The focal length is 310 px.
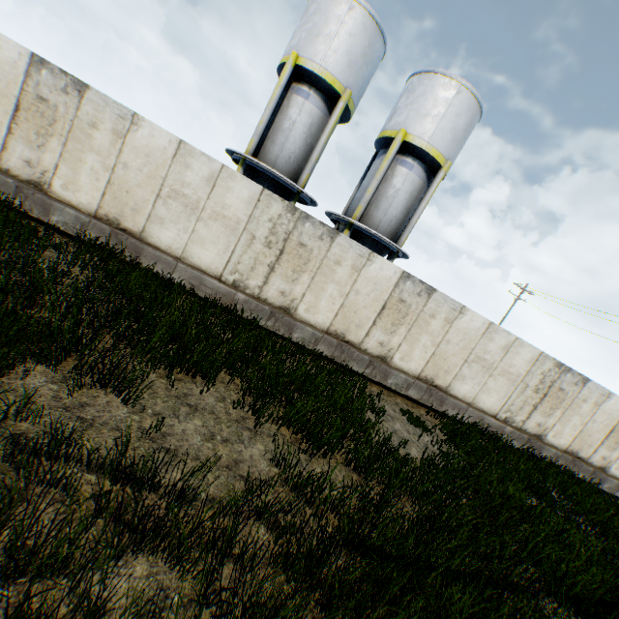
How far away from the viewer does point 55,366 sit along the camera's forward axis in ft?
13.1

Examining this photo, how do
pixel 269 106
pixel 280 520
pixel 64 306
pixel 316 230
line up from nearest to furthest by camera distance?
pixel 280 520
pixel 64 306
pixel 316 230
pixel 269 106

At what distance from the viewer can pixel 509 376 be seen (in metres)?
11.1

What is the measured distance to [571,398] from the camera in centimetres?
1170

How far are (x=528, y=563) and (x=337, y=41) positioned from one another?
56.9 feet

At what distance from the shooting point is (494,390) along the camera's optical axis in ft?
36.8

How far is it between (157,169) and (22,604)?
8802 millimetres

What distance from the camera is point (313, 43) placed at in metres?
13.0

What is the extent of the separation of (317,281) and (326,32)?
1117 centimetres

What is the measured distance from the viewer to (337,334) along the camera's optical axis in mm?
10023

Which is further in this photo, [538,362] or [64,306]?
[538,362]

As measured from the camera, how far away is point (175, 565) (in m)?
2.64

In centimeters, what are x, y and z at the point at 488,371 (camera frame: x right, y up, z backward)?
(638, -222, -1101)

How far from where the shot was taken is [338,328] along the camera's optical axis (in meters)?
9.98

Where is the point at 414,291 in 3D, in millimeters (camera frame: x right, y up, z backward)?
(3375, 575, -9953)

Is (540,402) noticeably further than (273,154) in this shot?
No

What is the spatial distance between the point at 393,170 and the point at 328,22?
255 inches

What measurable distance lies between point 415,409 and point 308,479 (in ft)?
24.0

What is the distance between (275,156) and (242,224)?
23.0 ft

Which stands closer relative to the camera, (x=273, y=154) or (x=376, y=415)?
(x=376, y=415)

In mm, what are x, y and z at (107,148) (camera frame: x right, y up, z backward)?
(-5248, 4191, -8055)

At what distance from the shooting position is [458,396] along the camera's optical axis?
11.1 metres

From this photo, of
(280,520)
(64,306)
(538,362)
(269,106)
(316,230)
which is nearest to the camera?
(280,520)
